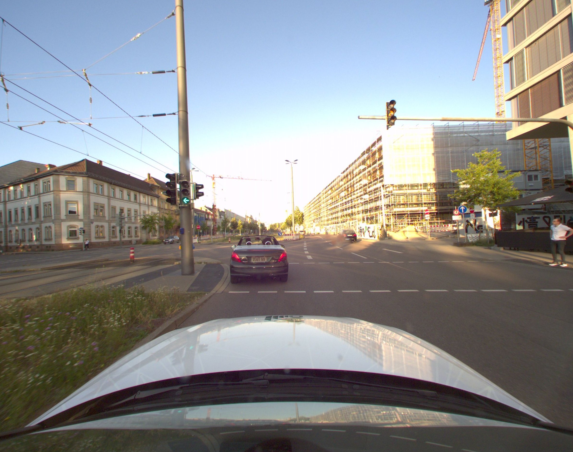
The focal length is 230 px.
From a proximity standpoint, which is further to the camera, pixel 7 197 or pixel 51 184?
pixel 7 197

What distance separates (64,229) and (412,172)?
6266 centimetres

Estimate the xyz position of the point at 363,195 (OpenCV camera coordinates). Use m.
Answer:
(20.42, -7.98, 62.92)

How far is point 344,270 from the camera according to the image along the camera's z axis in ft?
28.9

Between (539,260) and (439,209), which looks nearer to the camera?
(539,260)

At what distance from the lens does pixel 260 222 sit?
37.3m

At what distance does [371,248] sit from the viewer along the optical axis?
63.0 feet

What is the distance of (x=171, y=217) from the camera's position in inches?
2295

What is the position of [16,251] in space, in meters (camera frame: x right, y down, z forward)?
(-48.89, 4.59, 41.16)

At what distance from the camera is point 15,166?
47.9m

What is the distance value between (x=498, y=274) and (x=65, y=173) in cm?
5174

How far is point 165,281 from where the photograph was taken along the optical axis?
7017mm

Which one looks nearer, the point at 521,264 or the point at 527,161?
the point at 521,264

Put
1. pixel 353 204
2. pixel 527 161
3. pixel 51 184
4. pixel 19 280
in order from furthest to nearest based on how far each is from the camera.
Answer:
pixel 353 204 > pixel 527 161 > pixel 51 184 > pixel 19 280

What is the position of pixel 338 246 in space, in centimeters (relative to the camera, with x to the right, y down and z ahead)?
(499, 191, 2239)

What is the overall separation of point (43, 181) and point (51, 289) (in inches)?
1797

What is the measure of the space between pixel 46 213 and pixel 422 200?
249ft

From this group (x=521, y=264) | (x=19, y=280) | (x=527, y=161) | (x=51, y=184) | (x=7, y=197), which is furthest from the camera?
(x=7, y=197)

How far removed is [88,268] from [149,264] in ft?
9.03

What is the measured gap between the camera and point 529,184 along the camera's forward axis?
35088 mm

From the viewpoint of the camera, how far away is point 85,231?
3724 centimetres

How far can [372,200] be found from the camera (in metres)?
57.9

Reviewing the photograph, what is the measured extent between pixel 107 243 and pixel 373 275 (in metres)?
49.3
